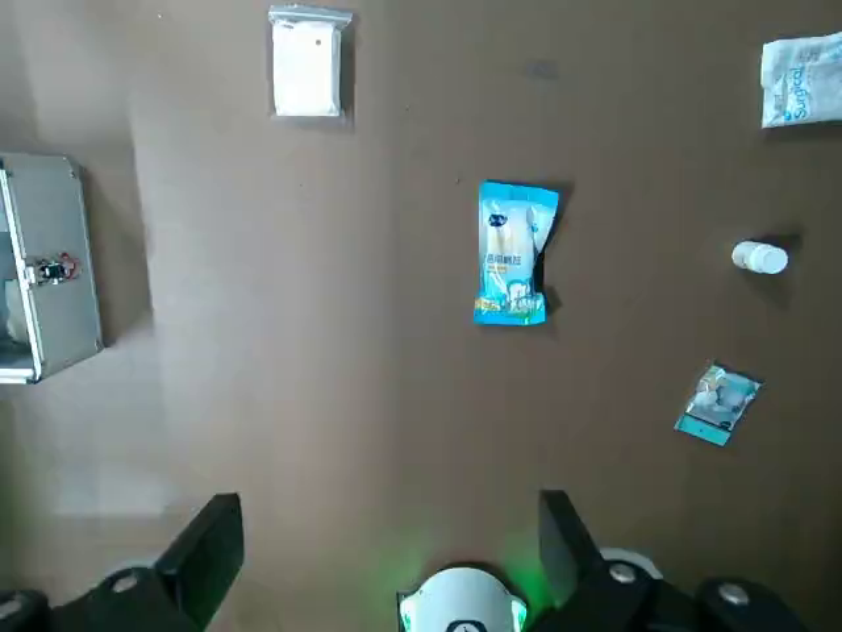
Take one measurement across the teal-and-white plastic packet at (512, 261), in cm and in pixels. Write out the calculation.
Physical size ≈ 16.8 cm
Edge pixels: (507, 324), (520, 186)
Size in the image = √((520 − 507)² + (324 − 186)²) = 139 px
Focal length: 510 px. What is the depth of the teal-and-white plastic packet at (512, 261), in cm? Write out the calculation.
Distance = focal length × physical size / size in the image = 510 × 16.8 / 139 = 61.6 cm
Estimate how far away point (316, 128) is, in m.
0.605
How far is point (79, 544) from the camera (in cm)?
76.9
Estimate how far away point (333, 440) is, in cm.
70.8
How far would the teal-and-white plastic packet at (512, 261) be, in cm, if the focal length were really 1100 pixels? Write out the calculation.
Distance = focal length × physical size / size in the image = 1100 × 16.8 / 139 = 132.9 cm
